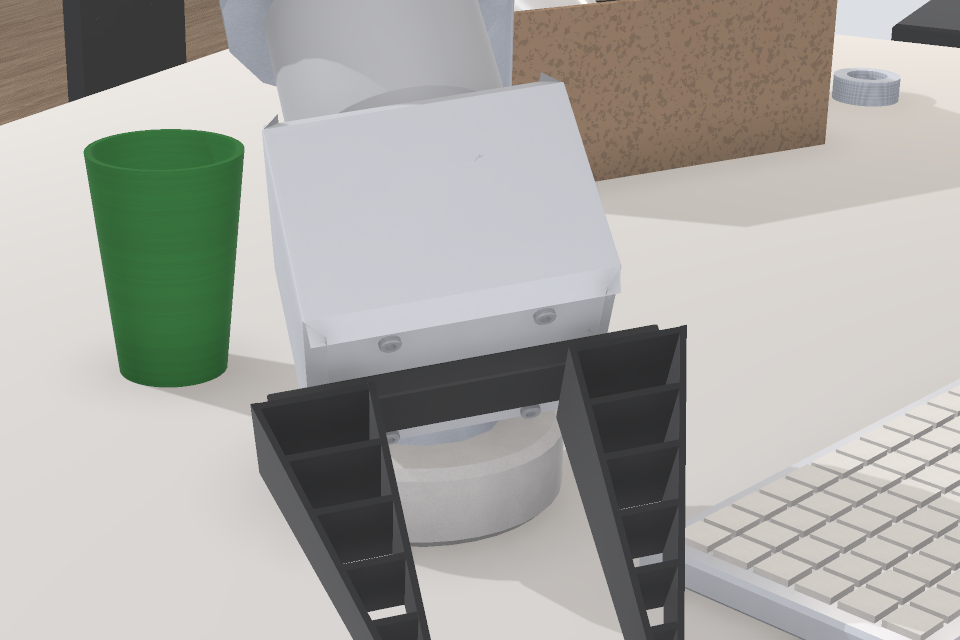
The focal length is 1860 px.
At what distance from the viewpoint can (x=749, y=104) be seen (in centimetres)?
130.5

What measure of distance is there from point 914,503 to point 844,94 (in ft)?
2.48

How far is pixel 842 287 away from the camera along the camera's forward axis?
1.06 m

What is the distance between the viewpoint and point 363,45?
43.1 cm

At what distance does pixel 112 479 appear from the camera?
811 millimetres

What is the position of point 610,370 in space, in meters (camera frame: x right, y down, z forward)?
(0.029, 0.011, 0.415)

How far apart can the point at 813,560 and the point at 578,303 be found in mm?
347

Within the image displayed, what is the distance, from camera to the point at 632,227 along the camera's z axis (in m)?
1.16

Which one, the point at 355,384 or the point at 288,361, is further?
the point at 288,361

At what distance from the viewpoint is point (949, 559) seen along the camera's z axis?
720 millimetres

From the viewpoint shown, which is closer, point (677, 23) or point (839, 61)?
point (677, 23)

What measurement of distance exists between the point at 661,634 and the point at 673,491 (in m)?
0.03

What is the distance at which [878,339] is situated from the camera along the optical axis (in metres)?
0.99

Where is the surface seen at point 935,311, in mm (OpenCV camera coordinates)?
(252, -5, 1029)

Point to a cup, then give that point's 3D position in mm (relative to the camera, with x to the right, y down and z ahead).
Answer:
(168, 249), at (-146, -33, 875)

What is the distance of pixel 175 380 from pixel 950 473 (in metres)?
0.37

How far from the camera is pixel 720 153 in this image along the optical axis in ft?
4.28

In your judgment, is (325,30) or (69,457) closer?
(325,30)
